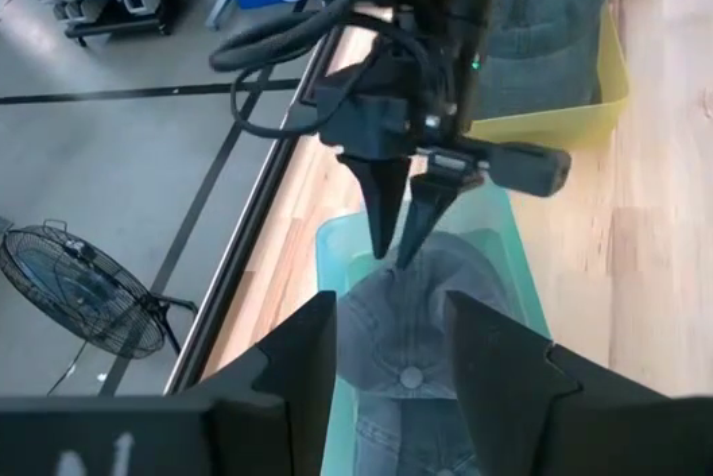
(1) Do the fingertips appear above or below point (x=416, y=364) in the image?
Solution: Above
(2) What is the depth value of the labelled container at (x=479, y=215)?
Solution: 457 mm
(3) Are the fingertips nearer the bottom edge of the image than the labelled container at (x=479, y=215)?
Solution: Yes
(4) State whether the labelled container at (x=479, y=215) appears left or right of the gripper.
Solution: Right
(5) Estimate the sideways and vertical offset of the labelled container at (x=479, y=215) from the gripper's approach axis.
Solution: Right by 120 mm, down by 78 mm
